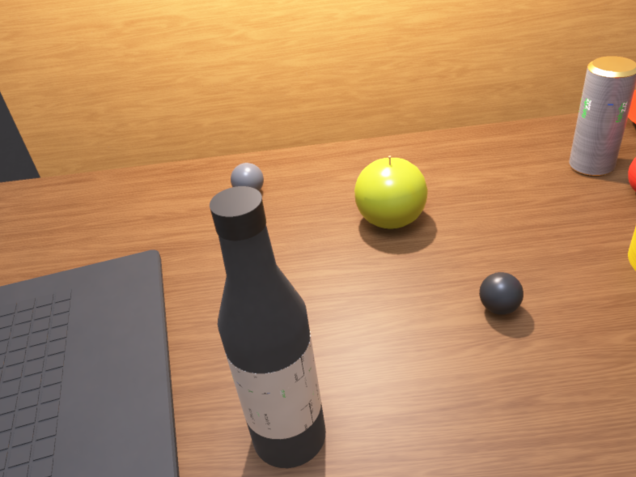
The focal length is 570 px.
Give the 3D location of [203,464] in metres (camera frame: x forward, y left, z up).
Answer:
(0.455, 0.091, -0.179)

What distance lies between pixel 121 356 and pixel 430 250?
13.19 inches

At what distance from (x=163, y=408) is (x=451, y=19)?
2.727 feet

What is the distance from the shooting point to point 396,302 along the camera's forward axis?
1.880ft

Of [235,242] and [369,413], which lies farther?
[369,413]

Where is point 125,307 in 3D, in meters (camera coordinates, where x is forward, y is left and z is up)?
(0.590, 0.197, -0.071)

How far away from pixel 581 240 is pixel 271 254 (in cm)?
41.3

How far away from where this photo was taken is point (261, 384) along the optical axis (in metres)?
0.38

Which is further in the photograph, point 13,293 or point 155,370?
point 13,293

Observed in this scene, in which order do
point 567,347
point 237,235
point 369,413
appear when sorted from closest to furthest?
point 237,235 < point 369,413 < point 567,347

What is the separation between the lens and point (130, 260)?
25.63 inches

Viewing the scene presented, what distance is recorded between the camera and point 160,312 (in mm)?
579

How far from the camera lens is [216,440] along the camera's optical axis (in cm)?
47.0

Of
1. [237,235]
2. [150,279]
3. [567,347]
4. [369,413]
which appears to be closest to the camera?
[237,235]

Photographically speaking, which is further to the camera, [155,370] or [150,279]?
[150,279]

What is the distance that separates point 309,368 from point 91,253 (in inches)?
15.79

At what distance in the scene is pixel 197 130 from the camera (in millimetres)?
1114

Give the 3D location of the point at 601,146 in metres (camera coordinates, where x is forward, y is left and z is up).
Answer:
(0.678, -0.334, 0.108)

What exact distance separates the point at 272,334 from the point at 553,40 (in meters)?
0.93

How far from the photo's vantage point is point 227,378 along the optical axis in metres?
0.52

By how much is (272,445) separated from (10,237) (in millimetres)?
496

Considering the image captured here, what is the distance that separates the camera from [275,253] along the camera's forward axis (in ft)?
2.14

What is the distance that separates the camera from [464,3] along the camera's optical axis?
998 mm
